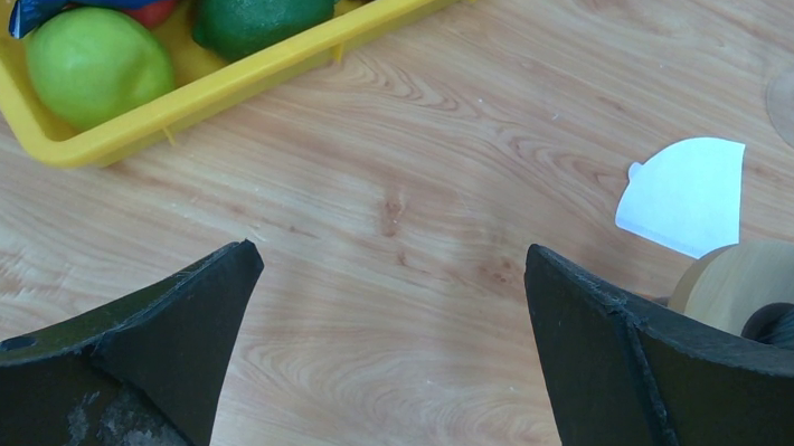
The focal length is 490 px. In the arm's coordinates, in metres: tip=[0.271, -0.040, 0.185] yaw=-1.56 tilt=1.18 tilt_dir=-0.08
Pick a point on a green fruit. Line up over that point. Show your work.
Green fruit: pixel (97, 65)
Going straight down, the gripper lands at: (326, 298)
Gap right in the image ≈ -0.130 m
Gap up in the image ≈ 0.107 m
Image right, in the arm's axes = (cos(yaw), sin(yaw)) = (cos(-1.56), sin(-1.56)) = (0.011, -1.000)
Image up, in the arm's axes = (-sin(yaw), cos(yaw)) = (1.000, 0.011)
Move = gap right · image right + gap up · image up = -0.130 · (0.011, -1.000) + 0.107 · (1.000, 0.011) = (0.106, 0.131) m
Goal = tip + move = (0.271, -0.040) + (0.106, 0.131) = (0.377, 0.091) m
Length of the move = √(0.106² + 0.131²) = 0.169 m
Lined up before moving (within 0.02 m)? 0.169 ≥ 0.02, so no
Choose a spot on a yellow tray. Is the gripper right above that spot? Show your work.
Yellow tray: pixel (243, 70)
Going straight down, the gripper lands at: (326, 298)
Gap right in the image ≈ -0.059 m
Gap up in the image ≈ 0.119 m
Image right, in the arm's axes = (cos(yaw), sin(yaw)) = (cos(-1.56), sin(-1.56)) = (0.011, -1.000)
Image up, in the arm's axes = (-sin(yaw), cos(yaw)) = (1.000, 0.011)
Move = gap right · image right + gap up · image up = -0.059 · (0.011, -1.000) + 0.119 · (1.000, 0.011) = (0.118, 0.060) m
Goal = tip + move = (0.271, -0.040) + (0.118, 0.060) = (0.389, 0.020) m
Length of the move = √(0.118² + 0.060²) = 0.132 m
Lined up (within 0.02 m)? 0.132 ≥ 0.02, so no
